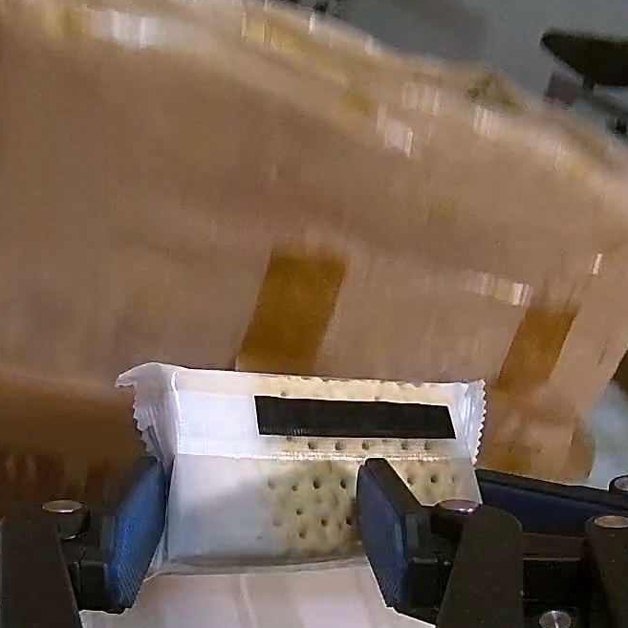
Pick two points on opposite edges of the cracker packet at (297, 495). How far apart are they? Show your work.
Actual size: about 4.0 cm
Edges: (294, 564), (303, 378)
Apparent size = sqrt((303 - 294)^2 + (564 - 378)^2) = 186 px
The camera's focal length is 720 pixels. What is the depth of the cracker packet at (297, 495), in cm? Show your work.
Depth = focal length * actual size / apparent size = 720 * 4.0 / 186 = 15.5 cm
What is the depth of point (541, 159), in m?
0.228
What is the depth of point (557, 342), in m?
0.283
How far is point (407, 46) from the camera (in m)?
1.457
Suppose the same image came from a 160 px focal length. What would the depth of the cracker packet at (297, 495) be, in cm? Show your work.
Depth = focal length * actual size / apparent size = 160 * 4.0 / 186 = 3.4 cm
